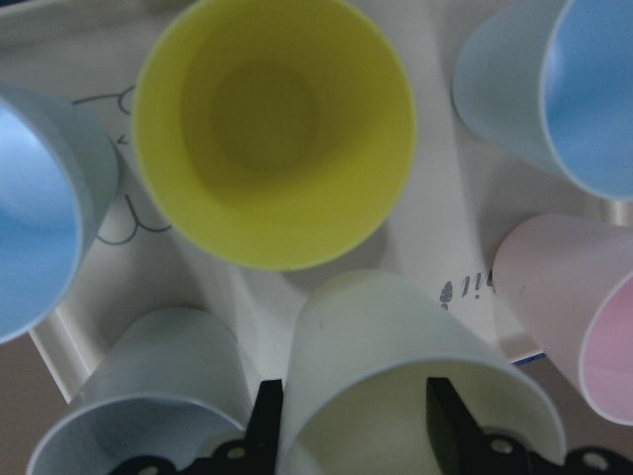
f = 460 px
If I want the fingers aimed exactly at the IKEA cup at pixel <526, 89>, how do I shift them without going forward?
right: 5.0 cm, up: 10.4 cm
